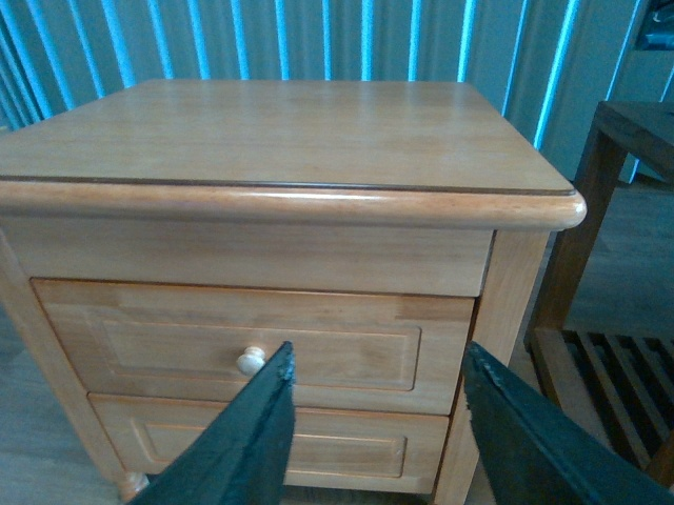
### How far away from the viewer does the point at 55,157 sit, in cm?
33.1 centimeters

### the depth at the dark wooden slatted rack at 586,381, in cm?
73.3 centimeters

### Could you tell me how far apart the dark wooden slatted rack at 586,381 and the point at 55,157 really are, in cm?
83.1 centimeters

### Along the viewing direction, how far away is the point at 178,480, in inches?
2.4 inches

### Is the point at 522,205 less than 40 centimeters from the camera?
yes

